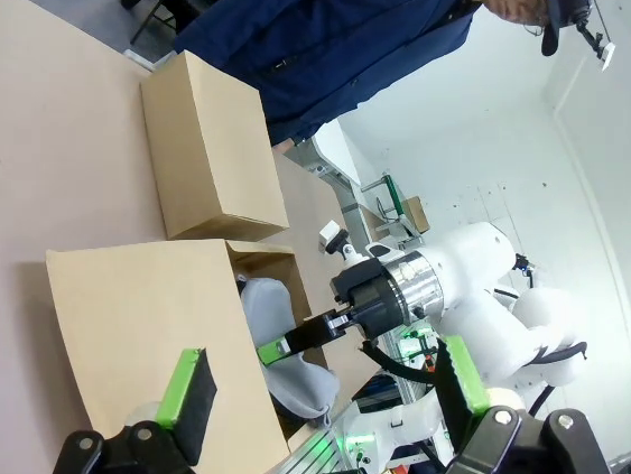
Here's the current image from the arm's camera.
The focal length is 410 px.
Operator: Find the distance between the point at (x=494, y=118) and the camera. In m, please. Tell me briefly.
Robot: The depth is 3.519 metres.
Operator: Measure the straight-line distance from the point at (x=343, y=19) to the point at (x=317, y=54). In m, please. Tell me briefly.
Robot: roughly 0.091 metres
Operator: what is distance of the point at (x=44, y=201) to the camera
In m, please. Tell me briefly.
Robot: I'd say 0.312 metres.
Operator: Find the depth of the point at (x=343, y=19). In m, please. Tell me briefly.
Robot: The depth is 0.676 metres.
